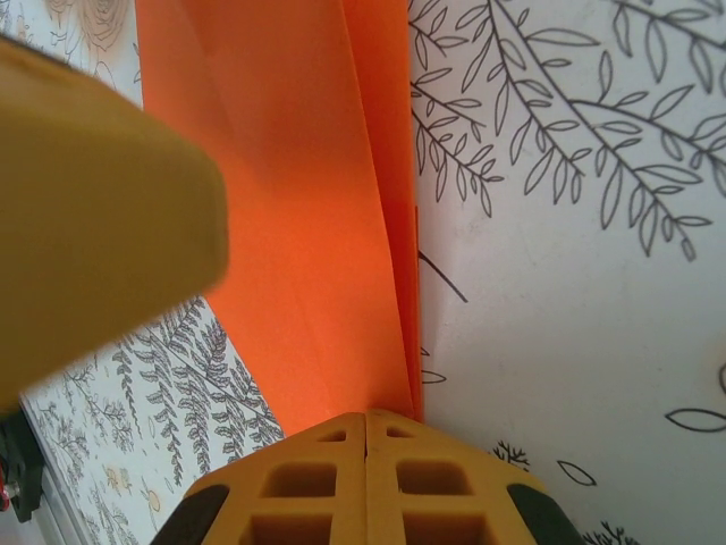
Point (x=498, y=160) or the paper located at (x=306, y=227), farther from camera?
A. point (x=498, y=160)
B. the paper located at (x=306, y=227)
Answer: B
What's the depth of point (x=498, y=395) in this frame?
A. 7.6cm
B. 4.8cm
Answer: A
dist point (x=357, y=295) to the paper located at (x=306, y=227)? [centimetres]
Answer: 1.8cm
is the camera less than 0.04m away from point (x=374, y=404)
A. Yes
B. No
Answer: B
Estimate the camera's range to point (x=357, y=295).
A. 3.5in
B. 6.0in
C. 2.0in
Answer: A
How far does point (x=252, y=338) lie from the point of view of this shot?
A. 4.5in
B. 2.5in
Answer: A
